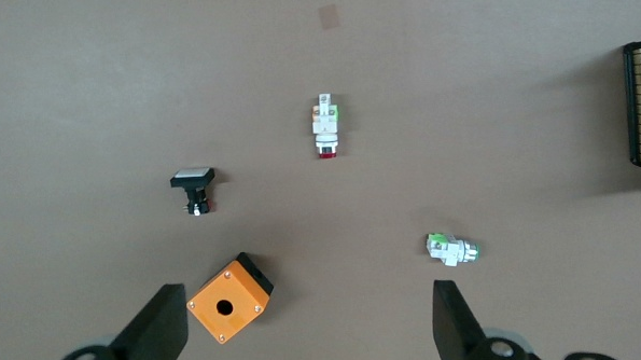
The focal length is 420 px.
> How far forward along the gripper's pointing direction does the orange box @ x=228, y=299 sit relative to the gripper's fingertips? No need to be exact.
348 millimetres
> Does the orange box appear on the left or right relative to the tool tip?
Left
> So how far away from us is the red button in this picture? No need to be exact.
530 millimetres
